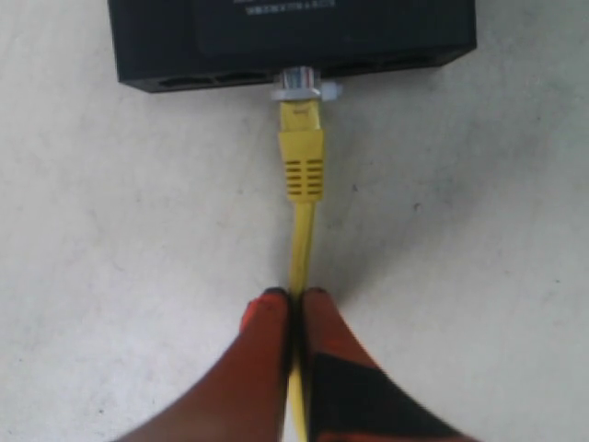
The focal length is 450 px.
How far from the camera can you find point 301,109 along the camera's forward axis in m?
0.10

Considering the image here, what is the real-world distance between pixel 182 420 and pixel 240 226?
0.237ft

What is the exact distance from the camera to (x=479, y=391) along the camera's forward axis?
136mm

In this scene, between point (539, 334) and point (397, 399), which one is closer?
point (397, 399)

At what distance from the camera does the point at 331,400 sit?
0.07 m

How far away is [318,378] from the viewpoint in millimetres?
76

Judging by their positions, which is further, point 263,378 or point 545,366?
point 545,366

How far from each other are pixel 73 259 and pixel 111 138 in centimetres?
3.7

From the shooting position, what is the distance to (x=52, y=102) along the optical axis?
12.7 cm

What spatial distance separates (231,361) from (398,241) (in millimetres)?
67

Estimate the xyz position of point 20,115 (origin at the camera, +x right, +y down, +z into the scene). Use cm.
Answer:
(-7.6, -2.4, 12.7)

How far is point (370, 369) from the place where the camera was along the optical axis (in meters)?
0.08

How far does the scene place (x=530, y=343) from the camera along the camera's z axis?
0.13 m

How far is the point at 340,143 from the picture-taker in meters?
0.13

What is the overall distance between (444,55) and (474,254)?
0.06m

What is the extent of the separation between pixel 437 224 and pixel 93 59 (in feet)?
0.35

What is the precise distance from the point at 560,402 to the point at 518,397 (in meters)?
0.01

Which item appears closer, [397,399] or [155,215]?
[397,399]

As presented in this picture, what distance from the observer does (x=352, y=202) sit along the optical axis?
12.9 cm

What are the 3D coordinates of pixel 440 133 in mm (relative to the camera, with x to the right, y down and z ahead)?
(41, -19, 127)

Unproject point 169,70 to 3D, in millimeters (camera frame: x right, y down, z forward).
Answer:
(-26, -28, 97)
